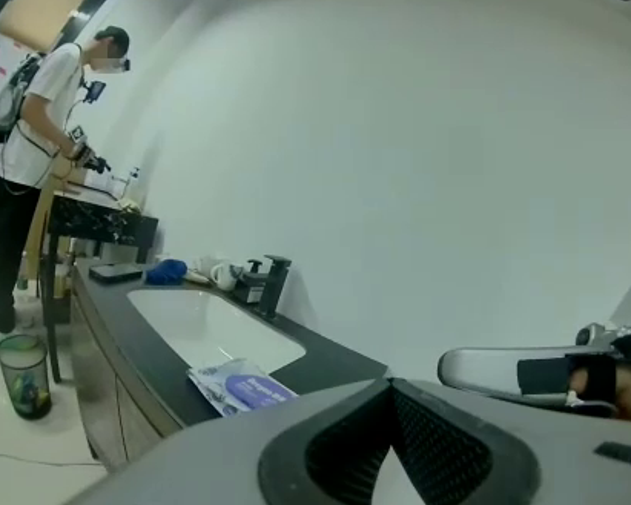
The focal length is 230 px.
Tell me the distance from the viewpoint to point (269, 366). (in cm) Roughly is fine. Approximately 59 cm.
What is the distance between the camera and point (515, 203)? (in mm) Somewhere near 438 mm.
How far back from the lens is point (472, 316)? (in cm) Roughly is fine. The camera is 47 cm from point (472, 316).
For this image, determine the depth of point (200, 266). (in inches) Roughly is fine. Somewhere near 33 in.
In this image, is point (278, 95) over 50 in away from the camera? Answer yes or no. No
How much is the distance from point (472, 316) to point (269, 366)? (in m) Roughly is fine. That's roughly 0.54 m.
